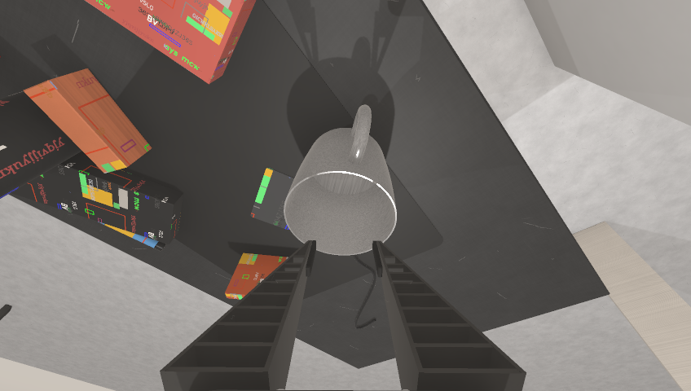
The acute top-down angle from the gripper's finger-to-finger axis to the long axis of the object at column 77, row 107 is 73°.
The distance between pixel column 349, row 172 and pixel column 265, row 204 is 18.2 centimeters.
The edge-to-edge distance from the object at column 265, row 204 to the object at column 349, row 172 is 1.2 centimeters.
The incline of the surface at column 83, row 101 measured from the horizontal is 90°.
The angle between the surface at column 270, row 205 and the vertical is 90°.
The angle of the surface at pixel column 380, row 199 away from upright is 5°.
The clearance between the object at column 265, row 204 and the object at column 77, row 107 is 12.3 centimeters.
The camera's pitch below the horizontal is 52°.
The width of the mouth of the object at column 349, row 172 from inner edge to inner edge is 9.3 centimeters.
